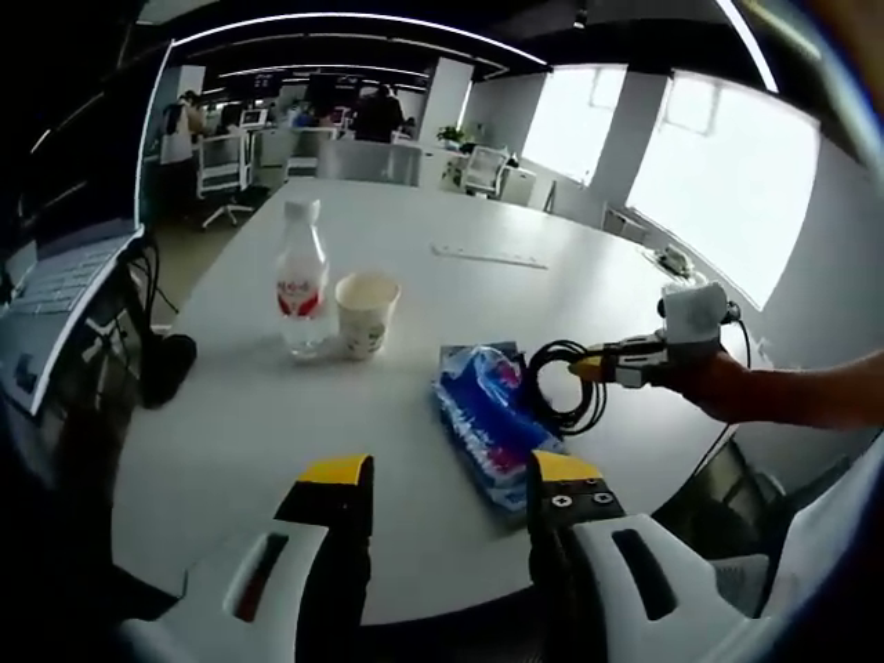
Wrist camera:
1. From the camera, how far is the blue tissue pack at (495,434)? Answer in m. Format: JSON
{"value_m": 0.259}
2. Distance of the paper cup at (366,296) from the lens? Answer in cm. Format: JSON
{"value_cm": 32.1}
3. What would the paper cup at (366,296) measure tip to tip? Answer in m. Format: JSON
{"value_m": 0.095}
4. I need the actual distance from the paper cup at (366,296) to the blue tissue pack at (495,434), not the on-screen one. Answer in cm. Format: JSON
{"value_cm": 20.3}
